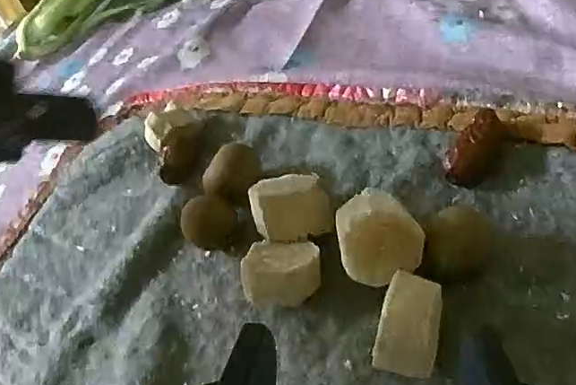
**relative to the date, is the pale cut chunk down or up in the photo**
down

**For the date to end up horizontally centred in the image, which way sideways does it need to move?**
left

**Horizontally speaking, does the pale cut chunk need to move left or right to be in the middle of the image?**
left

